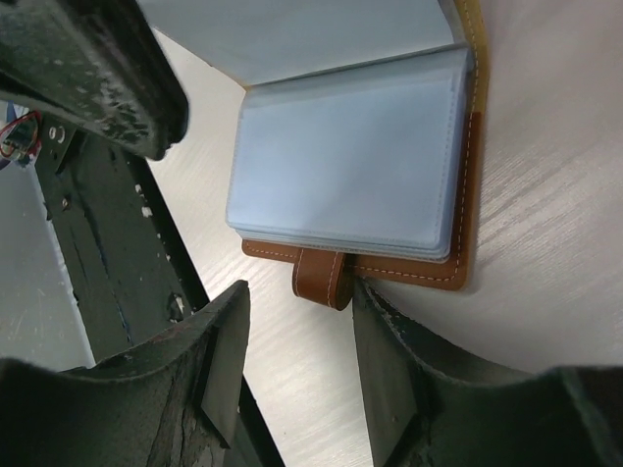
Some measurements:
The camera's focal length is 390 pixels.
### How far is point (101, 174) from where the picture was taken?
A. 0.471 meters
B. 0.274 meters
B

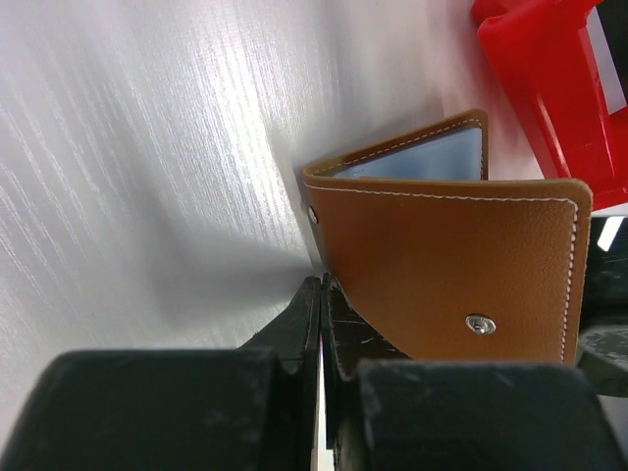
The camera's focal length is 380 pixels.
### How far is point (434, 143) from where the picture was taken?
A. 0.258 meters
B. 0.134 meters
B

